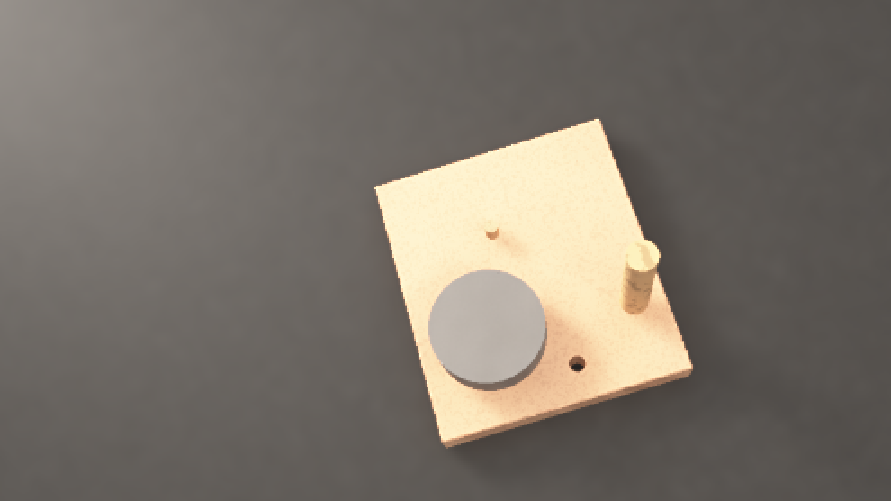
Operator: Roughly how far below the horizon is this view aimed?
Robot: Approximately 67°.
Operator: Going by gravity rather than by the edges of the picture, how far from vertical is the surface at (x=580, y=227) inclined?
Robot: Approximately 90°.
